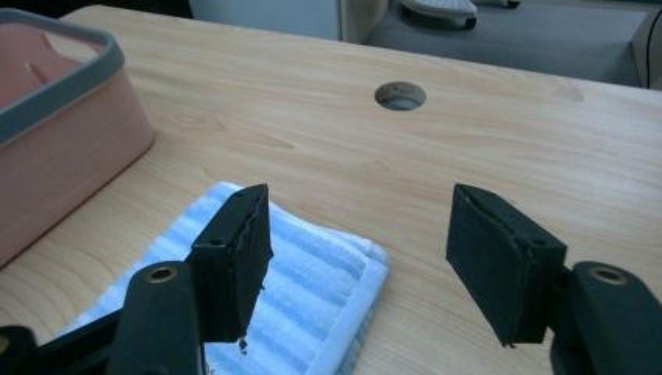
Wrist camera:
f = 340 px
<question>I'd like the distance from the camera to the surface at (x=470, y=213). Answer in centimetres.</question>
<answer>8.8</answer>
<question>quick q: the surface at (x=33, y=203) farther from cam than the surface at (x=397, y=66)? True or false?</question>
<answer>False</answer>
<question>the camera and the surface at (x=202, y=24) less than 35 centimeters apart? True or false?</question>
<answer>False</answer>
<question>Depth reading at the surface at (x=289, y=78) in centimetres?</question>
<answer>36.2</answer>
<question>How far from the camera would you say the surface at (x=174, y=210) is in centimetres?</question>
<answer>25.2</answer>
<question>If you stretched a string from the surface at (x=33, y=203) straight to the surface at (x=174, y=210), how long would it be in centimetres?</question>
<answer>8.8</answer>
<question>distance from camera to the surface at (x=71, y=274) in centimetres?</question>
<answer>22.2</answer>
